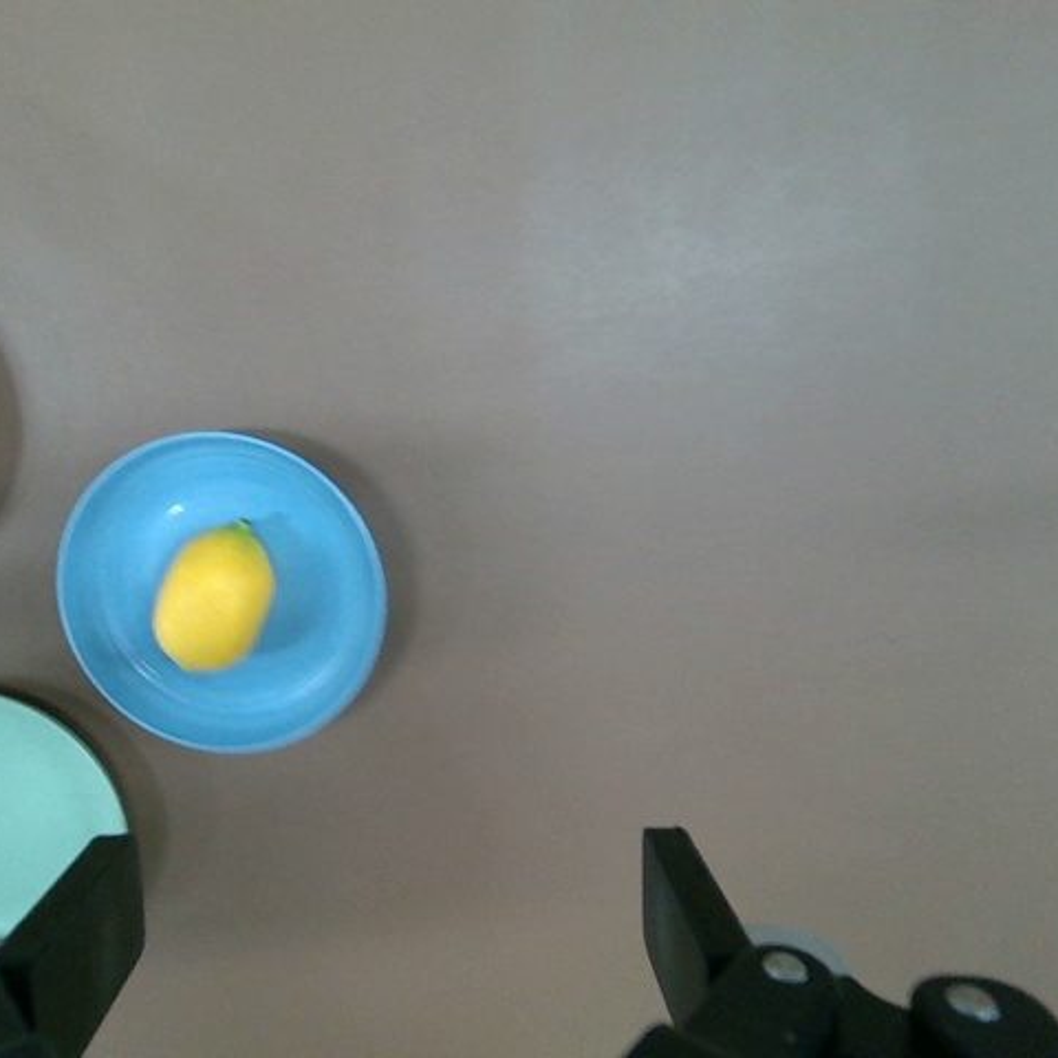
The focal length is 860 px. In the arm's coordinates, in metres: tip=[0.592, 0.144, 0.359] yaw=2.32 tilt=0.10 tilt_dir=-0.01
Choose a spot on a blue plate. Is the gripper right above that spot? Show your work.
Blue plate: pixel (177, 486)
Going straight down, the gripper lands at: (466, 518)
Error right in the image ≈ -0.177 m
Error up in the image ≈ 0.021 m
Image right, in the arm's axes = (cos(yaw), sin(yaw)) = (cos(2.32), sin(2.32)) = (-0.681, 0.732)
Image up, in the arm's axes = (-sin(yaw), cos(yaw)) = (-0.732, -0.681)
Move = error right × image right + error up × image up = -0.177 × (-0.681, 0.732) + 0.021 × (-0.732, -0.681) = (0.105, -0.144) m
Target = tip + move = (0.592, 0.144) + (0.105, -0.144) = (0.697, 0.000) m
Distance to move = √(0.105² + (-0.144)²) = 0.178 m
Lined up (within 0.02 m)? 0.178 ≥ 0.02, so no
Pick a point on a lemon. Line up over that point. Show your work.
Lemon: pixel (217, 589)
Going straight down, the gripper lands at: (466, 518)
Error right in the image ≈ -0.137 m
Error up in the image ≈ -0.030 m
Image right, in the arm's axes = (cos(yaw), sin(yaw)) = (cos(2.32), sin(2.32)) = (-0.681, 0.732)
Image up, in the arm's axes = (-sin(yaw), cos(yaw)) = (-0.732, -0.681)
Move = error right × image right + error up × image up = -0.137 × (-0.681, 0.732) + (-0.030) × (-0.732, -0.681) = (0.115, -0.080) m
Target = tip + move = (0.592, 0.144) + (0.115, -0.080) = (0.707, 0.064) m
Distance to move = √(0.115² + (-0.080)²) = 0.140 m
Lined up already (within 0.02 m)? 0.140 ≥ 0.02, so no
